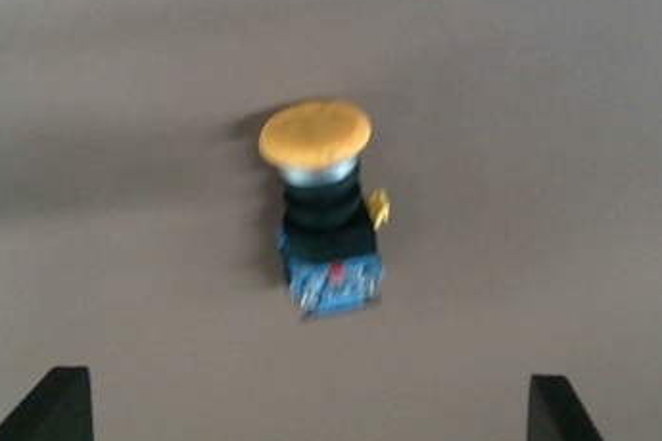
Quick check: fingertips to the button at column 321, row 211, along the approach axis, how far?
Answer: 10.2 centimeters
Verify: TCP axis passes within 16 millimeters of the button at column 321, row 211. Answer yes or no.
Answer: no
